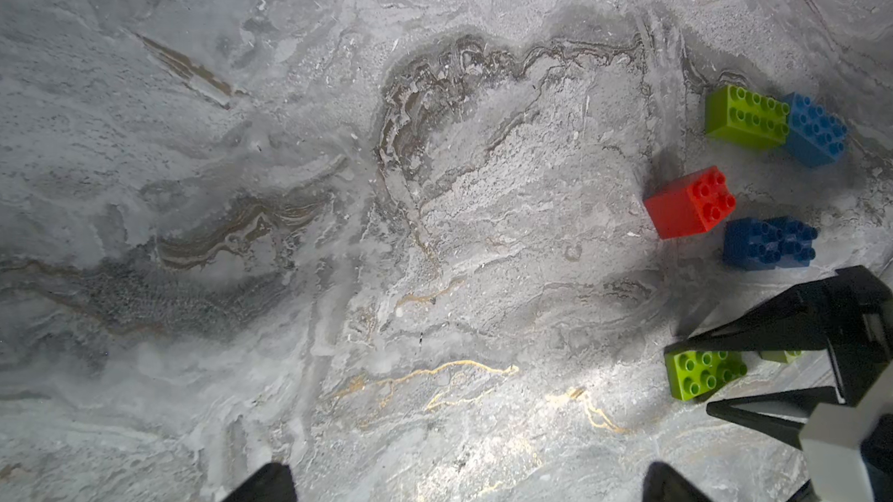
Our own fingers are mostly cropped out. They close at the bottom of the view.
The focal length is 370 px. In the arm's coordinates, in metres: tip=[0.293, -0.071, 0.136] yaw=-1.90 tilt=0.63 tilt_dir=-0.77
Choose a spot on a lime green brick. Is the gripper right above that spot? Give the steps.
Lime green brick: pixel (747, 118)
Going straight down, the gripper lands at: (405, 388)
Offset right in the image ≈ 0.259 m
Offset up in the image ≈ 0.179 m
Image right, in the arm's axes = (cos(yaw), sin(yaw)) = (cos(-1.90), sin(-1.90)) = (-0.323, -0.946)
Image up, in the arm's axes = (-sin(yaw), cos(yaw)) = (0.946, -0.323)
Move = offset right × image right + offset up × image up = 0.259 × (-0.323, -0.946) + 0.179 × (0.946, -0.323) = (0.086, -0.303) m
Goal = tip + move = (0.293, -0.071) + (0.086, -0.303) = (0.379, -0.374) m
Length of the move = √(0.086² + (-0.303)²) = 0.315 m
Lined up (within 0.02 m)? 0.315 ≥ 0.02, so no
